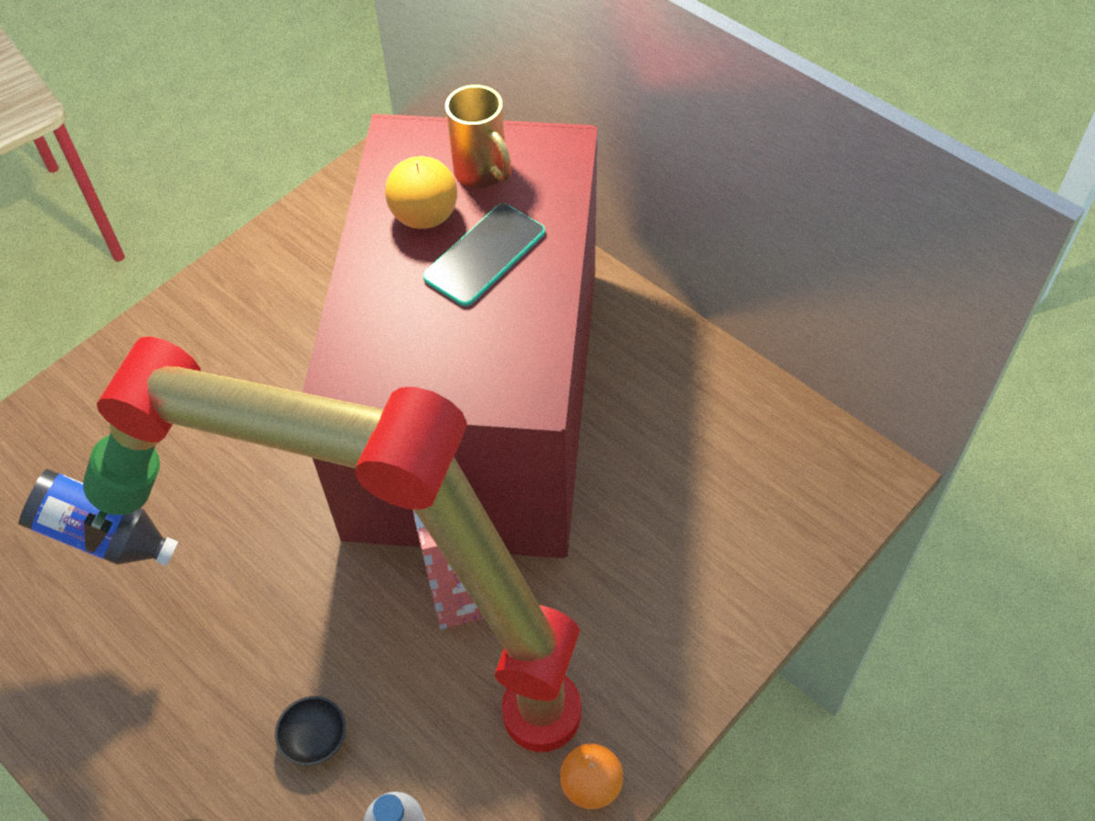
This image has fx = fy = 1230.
How far is it from the bowl at x=310, y=731 over to the mug at x=477, y=140 in m?
My estimate is 0.71 m.

how far away is the bottle at x=67, y=514 from the phone at x=484, y=254
Measure in m.
My estimate is 0.54 m.

Give the depth of the mug at x=477, y=140 relative to the camera. Measure in m.
Approximately 1.43 m.

Find the depth of the spot at x=147, y=649. Measure in m.
1.49 m, roughly.

